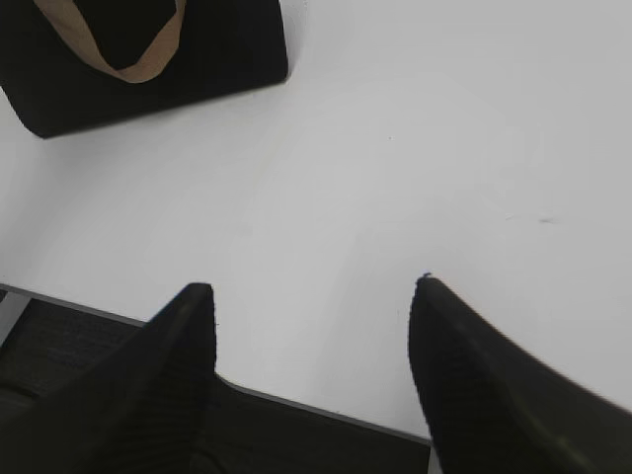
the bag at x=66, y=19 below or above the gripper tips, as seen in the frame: above
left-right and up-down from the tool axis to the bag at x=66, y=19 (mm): left: 190 / up: 57
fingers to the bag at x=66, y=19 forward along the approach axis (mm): 325
